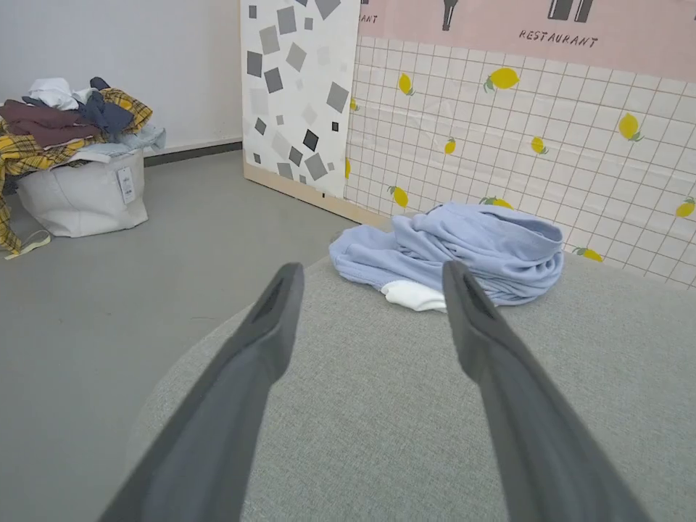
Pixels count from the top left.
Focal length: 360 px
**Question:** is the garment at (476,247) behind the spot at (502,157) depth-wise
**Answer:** No.

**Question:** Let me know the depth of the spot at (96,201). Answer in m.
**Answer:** 1.110 m.

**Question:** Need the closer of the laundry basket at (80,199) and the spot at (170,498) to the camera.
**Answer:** The spot at (170,498).

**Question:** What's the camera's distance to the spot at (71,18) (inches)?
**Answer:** 48.1 in.

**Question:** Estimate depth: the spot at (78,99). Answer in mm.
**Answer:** 1027 mm.

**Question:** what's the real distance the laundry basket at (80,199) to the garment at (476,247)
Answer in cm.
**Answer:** 121.7 cm.

